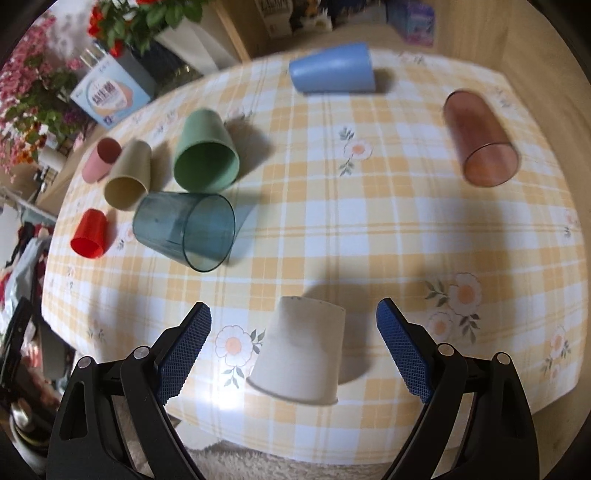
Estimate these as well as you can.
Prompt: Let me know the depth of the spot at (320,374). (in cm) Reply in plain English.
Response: The camera sees the spot at (320,374) at a depth of 11.9 cm.

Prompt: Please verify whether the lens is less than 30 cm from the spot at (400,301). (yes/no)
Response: Yes

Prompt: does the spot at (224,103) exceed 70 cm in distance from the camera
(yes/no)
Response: No

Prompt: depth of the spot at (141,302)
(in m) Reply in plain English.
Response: From the lens, the spot at (141,302) is about 0.231 m away.

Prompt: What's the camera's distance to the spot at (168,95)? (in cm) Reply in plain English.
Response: The estimated depth of the spot at (168,95) from the camera is 40.2 cm.

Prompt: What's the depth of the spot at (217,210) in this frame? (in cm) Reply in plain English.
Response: The distance from the camera to the spot at (217,210) is 20.9 cm.

